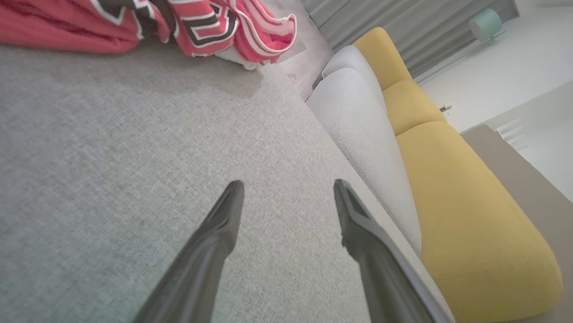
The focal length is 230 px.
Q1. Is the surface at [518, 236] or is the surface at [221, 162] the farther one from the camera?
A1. The surface at [518, 236] is more distant.

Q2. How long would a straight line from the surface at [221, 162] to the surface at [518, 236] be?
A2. That's roughly 935mm.

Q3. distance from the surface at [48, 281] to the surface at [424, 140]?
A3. Estimated: 1591mm.

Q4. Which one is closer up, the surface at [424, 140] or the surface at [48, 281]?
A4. the surface at [48, 281]

